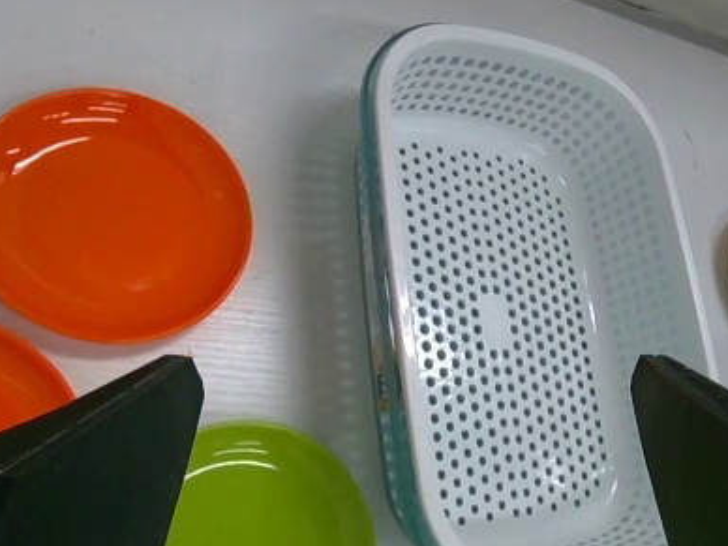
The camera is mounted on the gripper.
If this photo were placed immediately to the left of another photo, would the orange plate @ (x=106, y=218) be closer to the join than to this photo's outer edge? No
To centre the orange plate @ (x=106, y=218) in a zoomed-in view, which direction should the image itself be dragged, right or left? Right
